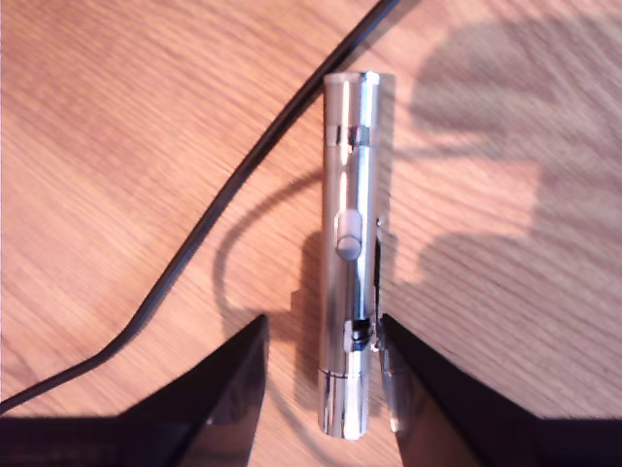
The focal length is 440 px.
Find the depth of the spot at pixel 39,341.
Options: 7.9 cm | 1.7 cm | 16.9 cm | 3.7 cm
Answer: 16.9 cm
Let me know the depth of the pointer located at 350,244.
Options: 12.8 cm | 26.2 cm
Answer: 12.8 cm
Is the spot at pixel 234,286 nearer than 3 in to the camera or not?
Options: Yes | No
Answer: No
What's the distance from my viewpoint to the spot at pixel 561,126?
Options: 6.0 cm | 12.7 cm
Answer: 12.7 cm
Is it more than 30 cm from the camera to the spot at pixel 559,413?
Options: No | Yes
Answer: No
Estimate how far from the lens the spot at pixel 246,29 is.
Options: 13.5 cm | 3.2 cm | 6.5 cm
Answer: 13.5 cm
